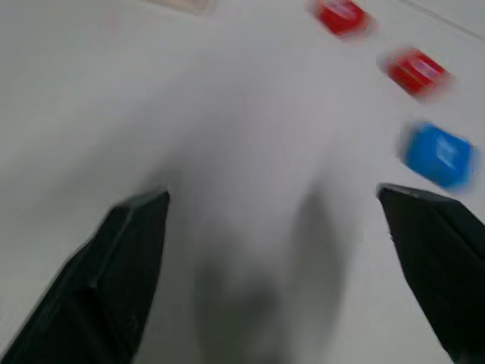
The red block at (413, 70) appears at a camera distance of 0.198 m.
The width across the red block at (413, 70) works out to 0.034 m.
